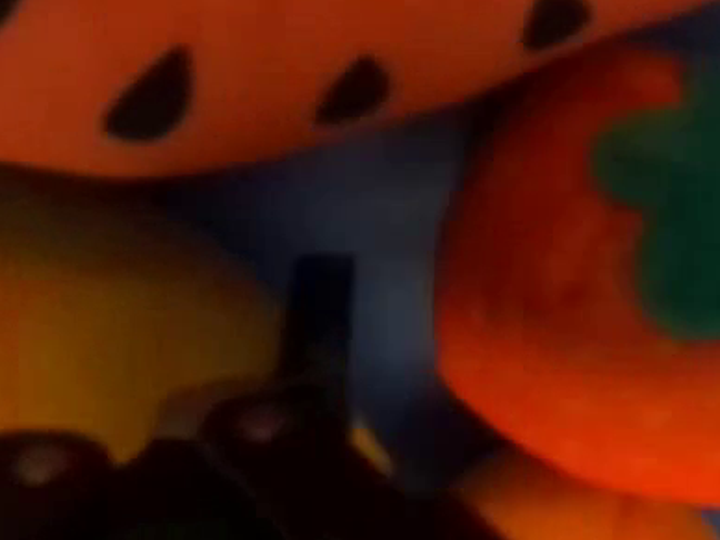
Operator: Estimate depth: the red plush strawberry at pixel <561, 316>. Measure in inches. Use a full sentence.
Robot: Seen from the camera, the red plush strawberry at pixel <561, 316> lies at a depth of 6.4 inches.
Operator: From the viewpoint of this shot, is the point at <112, 385> under 3 inches away? Return a boolean.
Robot: false
Operator: Between the red plush strawberry at pixel <561, 316> and the point at <513, 227>, what's the distance? Measure in inches. Use a full sentence.
Robot: The real-world distance between the red plush strawberry at pixel <561, 316> and the point at <513, 227> is approximately 0.5 inches.
Operator: From this vantage point, how far off is the point at <605, 270>? Measure in inches. Use a full sentence.
Robot: Relative to the camera, the point at <605, 270> sits at a depth of 6.3 inches.
Operator: How long would a straight line from the point at <466, 383> to the point at <112, 385> be? Measure in inches. Use a full sentence.
Robot: The point at <466, 383> and the point at <112, 385> sit about 1.9 inches from each other.
